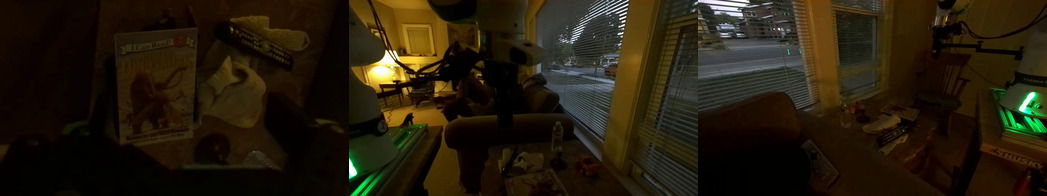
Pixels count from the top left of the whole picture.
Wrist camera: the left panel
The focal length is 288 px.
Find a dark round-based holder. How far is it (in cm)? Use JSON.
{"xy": [212, 148], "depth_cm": 67.7}
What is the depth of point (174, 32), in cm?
50.8
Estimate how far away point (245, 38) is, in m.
0.552
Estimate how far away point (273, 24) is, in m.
0.614
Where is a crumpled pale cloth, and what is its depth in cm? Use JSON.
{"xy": [236, 95], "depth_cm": 59.8}
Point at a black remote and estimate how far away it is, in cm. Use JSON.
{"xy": [256, 44], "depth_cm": 56.7}
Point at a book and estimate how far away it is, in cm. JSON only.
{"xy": [157, 86], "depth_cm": 53.7}
